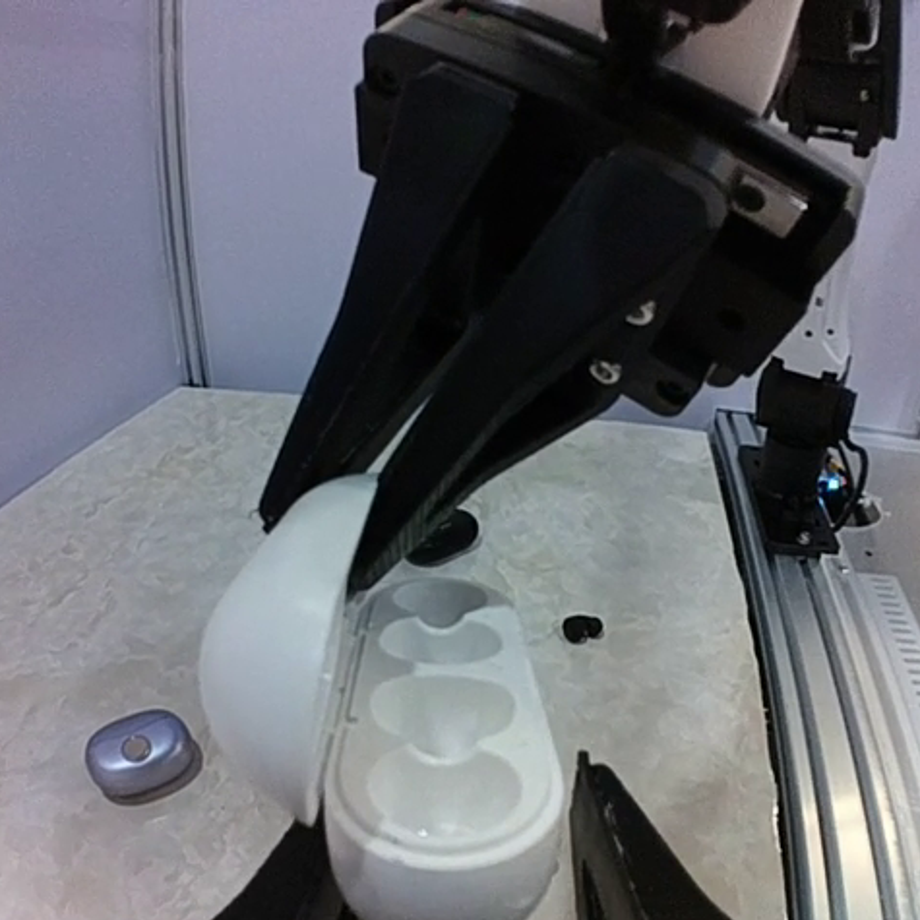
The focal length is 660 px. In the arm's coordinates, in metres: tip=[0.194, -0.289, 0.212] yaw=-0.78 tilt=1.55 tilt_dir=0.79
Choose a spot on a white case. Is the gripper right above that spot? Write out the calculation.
White case: at (394, 707)
Going straight down, the gripper lands at: (471, 796)
Offset right in the image ≈ -0.010 m
Offset up in the image ≈ -0.004 m
Image right, in the arm's axes = (cos(yaw), sin(yaw)) = (cos(-0.78), sin(-0.78)) = (0.711, -0.703)
Image up, in the arm's axes = (-sin(yaw), cos(yaw)) = (0.703, 0.711)
Move = offset right · image right + offset up · image up = -0.010 · (0.711, -0.703) + (-0.004) · (0.703, 0.711) = (-0.010, 0.004) m
Target = tip + move = (0.194, -0.289) + (-0.010, 0.004) = (0.184, -0.285) m
Distance to move = √((-0.010)² + 0.004²) = 0.011 m
Lined up (within 0.02 m)? 0.011 < 0.02, so yes
